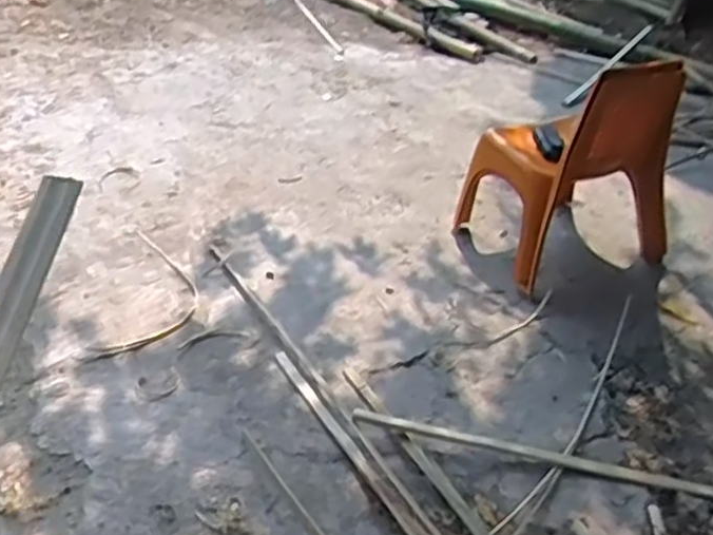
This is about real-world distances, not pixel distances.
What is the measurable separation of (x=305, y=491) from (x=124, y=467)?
0.829 ft

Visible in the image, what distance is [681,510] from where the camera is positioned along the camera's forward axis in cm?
115.6

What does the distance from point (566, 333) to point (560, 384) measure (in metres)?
0.170

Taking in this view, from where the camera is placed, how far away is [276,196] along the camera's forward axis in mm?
1846

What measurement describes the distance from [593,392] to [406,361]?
324 mm

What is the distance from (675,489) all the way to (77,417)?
2.991 feet

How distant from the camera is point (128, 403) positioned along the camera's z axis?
1.194m

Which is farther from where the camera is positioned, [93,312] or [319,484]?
[93,312]

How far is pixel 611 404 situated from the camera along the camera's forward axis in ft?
4.379

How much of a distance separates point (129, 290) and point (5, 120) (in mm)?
935

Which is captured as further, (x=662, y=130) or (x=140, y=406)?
(x=662, y=130)

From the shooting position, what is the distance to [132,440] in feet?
3.718

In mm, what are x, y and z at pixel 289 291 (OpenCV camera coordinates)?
(-129, 47, 1508)

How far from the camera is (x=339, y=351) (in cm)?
136.6

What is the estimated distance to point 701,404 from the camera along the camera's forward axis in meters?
1.417

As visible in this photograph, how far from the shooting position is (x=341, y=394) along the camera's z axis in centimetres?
123.3

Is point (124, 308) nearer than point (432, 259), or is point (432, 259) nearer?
point (124, 308)

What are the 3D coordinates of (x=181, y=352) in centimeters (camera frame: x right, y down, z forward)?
(-29.2, 14.3, 130.9)

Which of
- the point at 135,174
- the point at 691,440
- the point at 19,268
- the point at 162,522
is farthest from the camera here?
the point at 135,174

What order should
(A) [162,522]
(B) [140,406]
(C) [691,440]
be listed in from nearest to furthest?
(A) [162,522]
(B) [140,406]
(C) [691,440]

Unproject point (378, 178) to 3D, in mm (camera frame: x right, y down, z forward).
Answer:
(56, -229, 2008)

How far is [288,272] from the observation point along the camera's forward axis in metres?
1.560

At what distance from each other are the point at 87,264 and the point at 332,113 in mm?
1068
